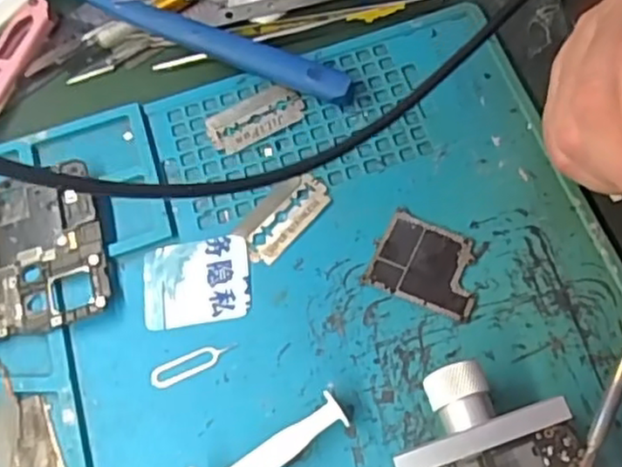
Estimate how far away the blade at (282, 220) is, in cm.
27.6
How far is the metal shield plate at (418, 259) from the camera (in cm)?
26.5
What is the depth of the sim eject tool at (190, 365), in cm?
25.3
